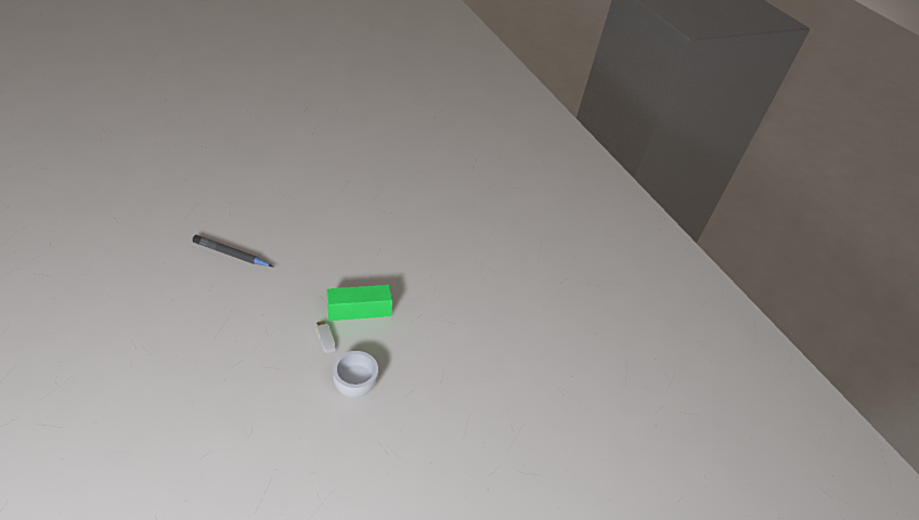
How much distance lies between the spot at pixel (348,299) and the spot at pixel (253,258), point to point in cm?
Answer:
13 cm
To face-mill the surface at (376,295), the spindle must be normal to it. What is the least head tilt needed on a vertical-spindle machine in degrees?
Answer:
0°
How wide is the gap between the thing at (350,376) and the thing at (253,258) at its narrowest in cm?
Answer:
16 cm
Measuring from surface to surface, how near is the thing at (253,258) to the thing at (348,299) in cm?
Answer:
8 cm
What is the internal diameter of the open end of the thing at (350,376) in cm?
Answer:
4 cm
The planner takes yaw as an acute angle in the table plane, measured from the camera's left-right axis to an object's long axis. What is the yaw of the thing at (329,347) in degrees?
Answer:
66°
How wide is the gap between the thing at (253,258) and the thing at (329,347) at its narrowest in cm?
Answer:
10 cm
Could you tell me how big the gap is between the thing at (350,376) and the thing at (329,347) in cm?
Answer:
2 cm
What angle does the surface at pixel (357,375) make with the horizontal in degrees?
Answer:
0°
